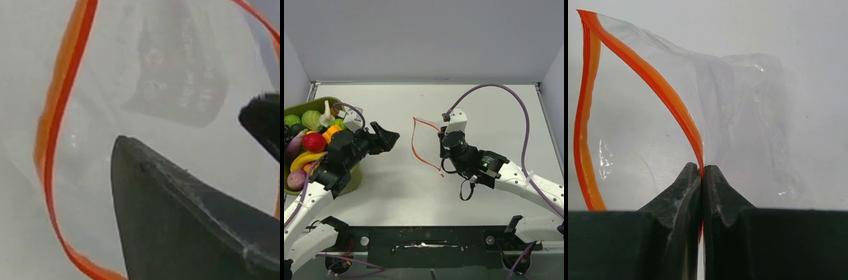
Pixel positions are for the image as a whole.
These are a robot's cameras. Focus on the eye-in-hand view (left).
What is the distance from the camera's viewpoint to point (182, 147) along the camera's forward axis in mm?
634

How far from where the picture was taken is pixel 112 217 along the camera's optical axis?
0.529 meters

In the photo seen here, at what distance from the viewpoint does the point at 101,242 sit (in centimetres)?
51.2

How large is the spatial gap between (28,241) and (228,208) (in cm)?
36.6

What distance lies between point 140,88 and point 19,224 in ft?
0.703

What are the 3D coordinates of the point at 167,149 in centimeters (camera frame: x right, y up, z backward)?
(2.3, -0.8, -61.5)

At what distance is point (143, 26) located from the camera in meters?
0.641

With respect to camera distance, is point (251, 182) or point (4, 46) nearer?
point (4, 46)

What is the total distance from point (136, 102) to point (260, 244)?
511 mm

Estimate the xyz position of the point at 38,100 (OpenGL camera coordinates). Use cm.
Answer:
(-8.3, 3.2, -49.7)

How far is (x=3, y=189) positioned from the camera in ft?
1.462

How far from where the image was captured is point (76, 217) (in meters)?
0.496

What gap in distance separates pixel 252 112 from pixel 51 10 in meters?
0.302

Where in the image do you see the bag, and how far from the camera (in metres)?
(147, 37), 0.642 metres

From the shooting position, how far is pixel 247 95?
76.5 cm

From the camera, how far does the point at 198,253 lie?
0.093 m
